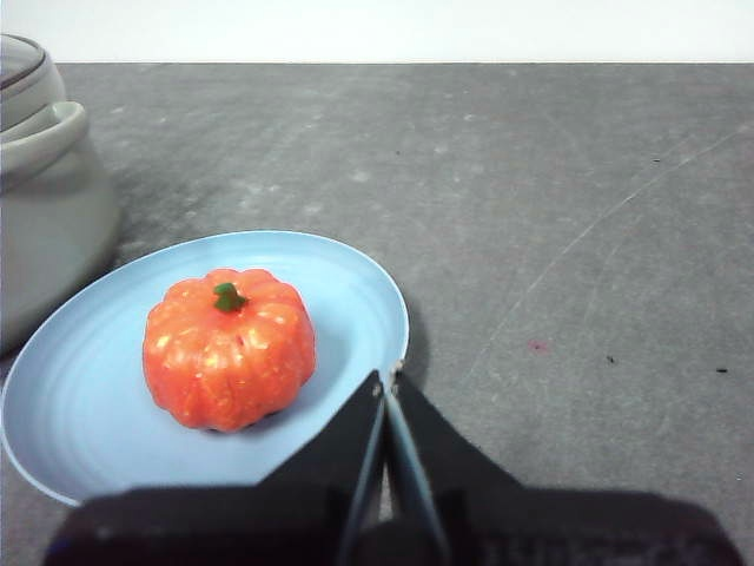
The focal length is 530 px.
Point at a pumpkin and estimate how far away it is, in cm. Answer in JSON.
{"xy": [230, 349], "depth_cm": 22.6}
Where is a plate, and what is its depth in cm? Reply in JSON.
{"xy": [83, 402], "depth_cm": 27.3}
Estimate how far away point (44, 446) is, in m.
0.24
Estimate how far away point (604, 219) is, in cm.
38.2
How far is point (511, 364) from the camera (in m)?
0.28
